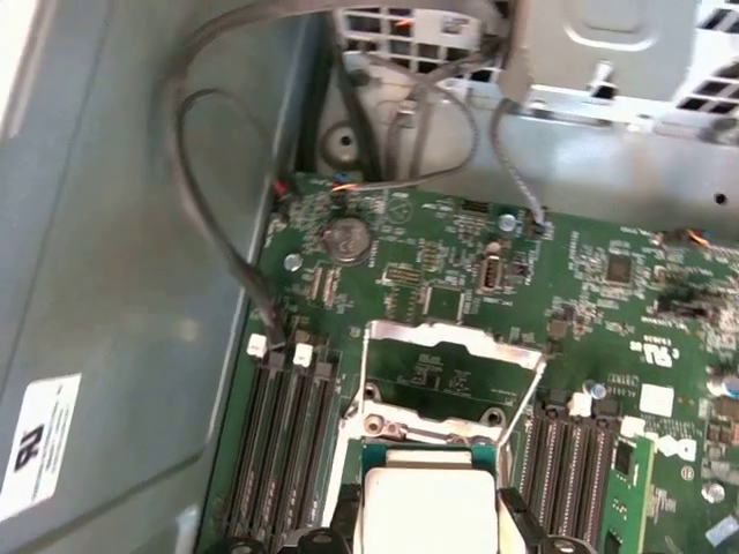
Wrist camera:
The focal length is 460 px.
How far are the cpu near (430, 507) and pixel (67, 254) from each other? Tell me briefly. Around 4.9 inches, point to point.
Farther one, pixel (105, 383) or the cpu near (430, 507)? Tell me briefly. The cpu near (430, 507) is further away.
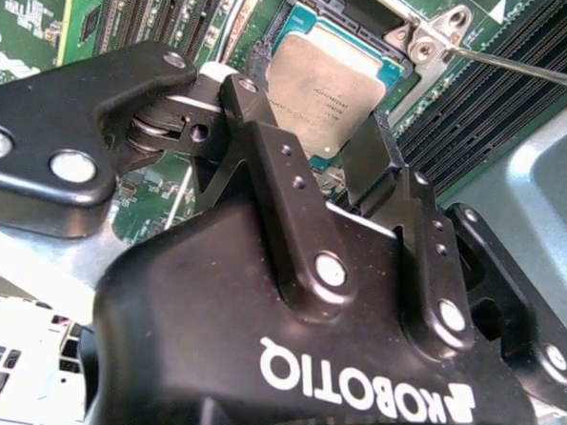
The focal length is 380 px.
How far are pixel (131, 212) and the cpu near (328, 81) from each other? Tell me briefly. Around 4.9 inches, point to point.
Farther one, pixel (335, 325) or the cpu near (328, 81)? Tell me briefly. The cpu near (328, 81) is further away.
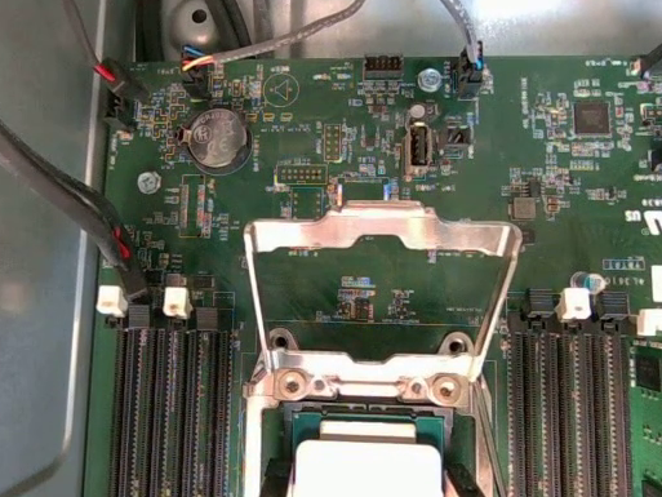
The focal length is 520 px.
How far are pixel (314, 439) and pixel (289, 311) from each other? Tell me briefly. Around 1.6 inches, point to point.
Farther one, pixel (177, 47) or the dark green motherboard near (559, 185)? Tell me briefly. Pixel (177, 47) is further away.
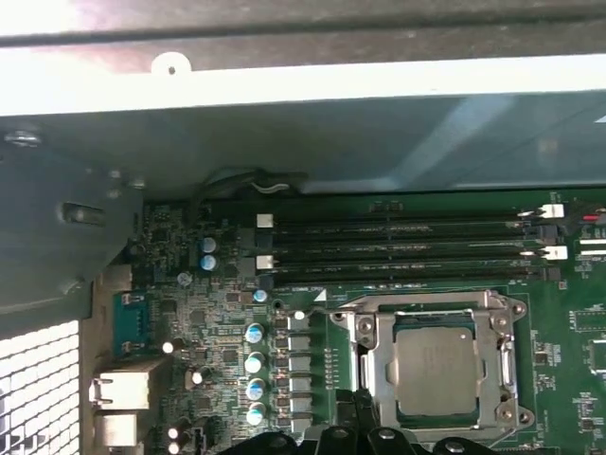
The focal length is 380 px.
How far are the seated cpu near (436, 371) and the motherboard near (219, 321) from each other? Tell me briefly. Around 4.5 inches, point to point.
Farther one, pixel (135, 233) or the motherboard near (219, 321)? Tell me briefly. The motherboard near (219, 321) is further away.
